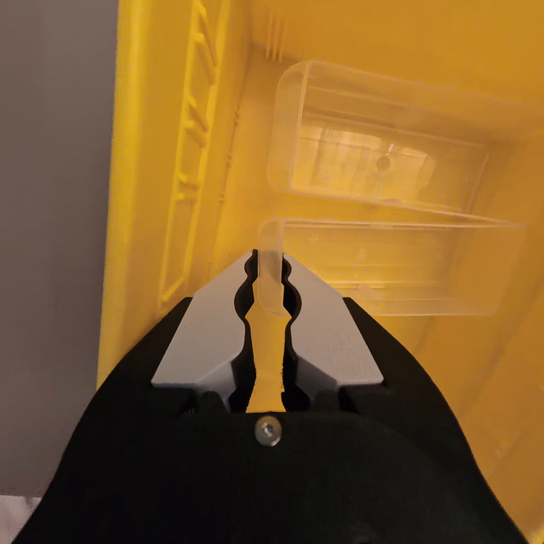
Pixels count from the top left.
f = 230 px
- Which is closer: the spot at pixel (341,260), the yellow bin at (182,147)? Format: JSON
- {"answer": "yellow bin at (182,147)"}
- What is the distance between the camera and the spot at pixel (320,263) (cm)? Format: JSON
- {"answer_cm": 16.7}
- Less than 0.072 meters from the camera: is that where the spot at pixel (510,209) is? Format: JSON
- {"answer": false}
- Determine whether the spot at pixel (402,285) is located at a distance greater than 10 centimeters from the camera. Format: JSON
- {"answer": true}
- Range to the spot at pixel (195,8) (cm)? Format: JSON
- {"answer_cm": 6.5}
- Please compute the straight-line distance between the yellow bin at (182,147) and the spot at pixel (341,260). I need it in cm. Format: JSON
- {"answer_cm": 12.6}
